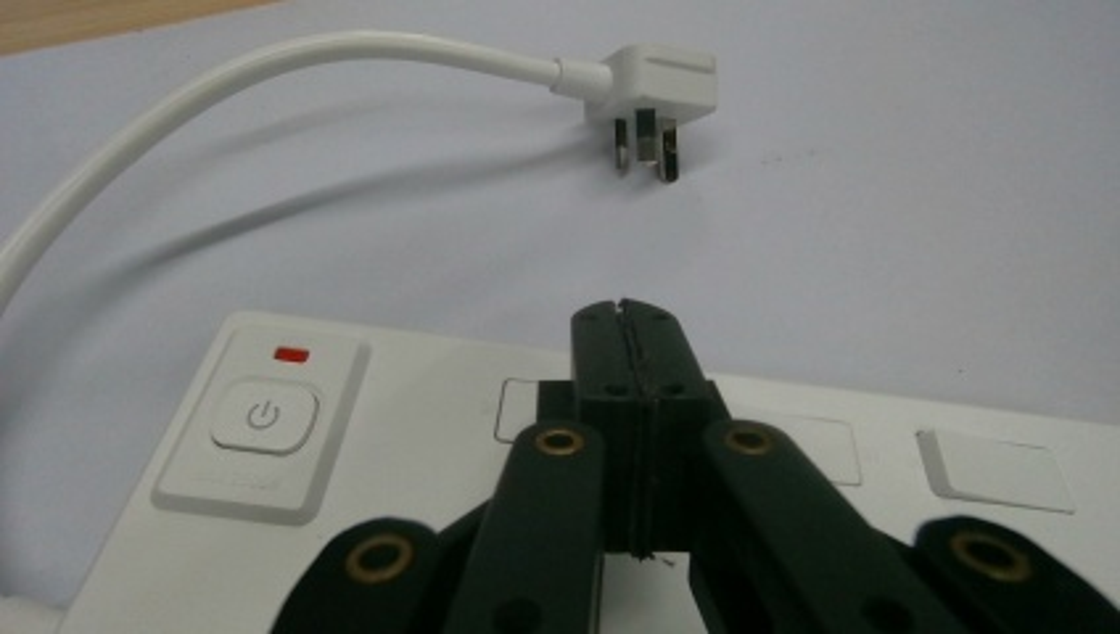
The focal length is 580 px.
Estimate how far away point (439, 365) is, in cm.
12.0
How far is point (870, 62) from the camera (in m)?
0.25
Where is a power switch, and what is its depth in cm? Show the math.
Location: (265, 410)
Opposite edges: (219, 412), (313, 421)
Size in the image = √((313 − 219)² + (421 − 412)²) = 94 px
Real size ≈ 1.8 cm
Depth = focal length × real size ÷ size in the image = 580 × 1.8 ÷ 94 = 11.1 cm
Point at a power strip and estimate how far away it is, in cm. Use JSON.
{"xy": [339, 423], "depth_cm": 11.0}
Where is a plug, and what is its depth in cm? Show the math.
Location: (648, 91)
Opposite edges: (620, 170), (644, 45)
Size in the image = √((644 − 620)² + (170 − 45)²) = 127 px
Real size ≈ 3.9 cm
Depth = focal length × real size ÷ size in the image = 580 × 3.9 ÷ 127 = 17.8 cm
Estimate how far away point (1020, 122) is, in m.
0.23
